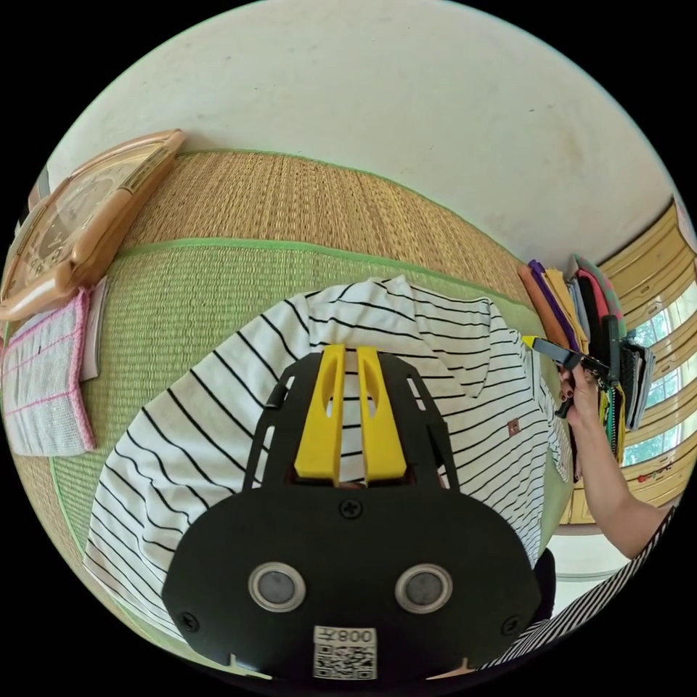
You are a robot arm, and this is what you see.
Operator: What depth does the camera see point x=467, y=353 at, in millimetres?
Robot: 357 mm or so.
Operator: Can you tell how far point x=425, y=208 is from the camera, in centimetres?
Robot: Roughly 50.6 cm.
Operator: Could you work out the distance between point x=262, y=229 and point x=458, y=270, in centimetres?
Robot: It comes to 45.8 cm.
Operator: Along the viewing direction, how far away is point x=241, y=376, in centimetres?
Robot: It's about 19.7 cm away.
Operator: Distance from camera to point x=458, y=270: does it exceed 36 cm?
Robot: yes
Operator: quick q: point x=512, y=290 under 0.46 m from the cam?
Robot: no
